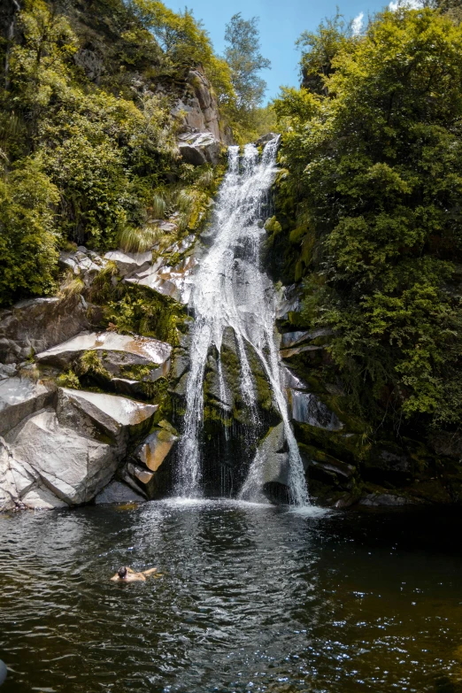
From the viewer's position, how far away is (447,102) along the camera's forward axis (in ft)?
39.2

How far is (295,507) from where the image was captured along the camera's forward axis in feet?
33.1

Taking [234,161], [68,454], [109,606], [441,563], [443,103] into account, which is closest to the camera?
[109,606]

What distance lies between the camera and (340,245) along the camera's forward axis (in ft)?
39.1

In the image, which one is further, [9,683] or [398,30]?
[398,30]

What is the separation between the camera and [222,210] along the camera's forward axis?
18016 millimetres

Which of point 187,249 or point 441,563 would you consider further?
point 187,249

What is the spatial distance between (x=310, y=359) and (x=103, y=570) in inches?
300

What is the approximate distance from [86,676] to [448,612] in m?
4.19

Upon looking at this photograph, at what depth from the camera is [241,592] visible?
5.79m

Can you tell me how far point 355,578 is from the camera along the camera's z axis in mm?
6293

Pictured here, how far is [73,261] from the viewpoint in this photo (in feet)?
43.3

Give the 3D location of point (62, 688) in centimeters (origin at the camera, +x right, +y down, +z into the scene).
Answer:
(-146, 295, 378)

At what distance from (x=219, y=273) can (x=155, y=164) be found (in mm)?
6229

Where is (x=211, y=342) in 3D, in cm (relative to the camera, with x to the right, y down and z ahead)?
(-58, -13, 1265)

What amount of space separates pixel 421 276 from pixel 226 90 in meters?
20.5

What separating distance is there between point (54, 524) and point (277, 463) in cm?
505

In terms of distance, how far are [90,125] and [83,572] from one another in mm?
15360

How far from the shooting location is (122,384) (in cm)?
1116

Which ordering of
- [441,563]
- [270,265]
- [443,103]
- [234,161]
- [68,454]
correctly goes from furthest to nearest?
[234,161]
[270,265]
[443,103]
[68,454]
[441,563]

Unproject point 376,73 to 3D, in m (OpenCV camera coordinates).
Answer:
(3.91, -7.32, 11.77)

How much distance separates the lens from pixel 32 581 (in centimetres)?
589

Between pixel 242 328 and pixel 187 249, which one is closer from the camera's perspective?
pixel 242 328
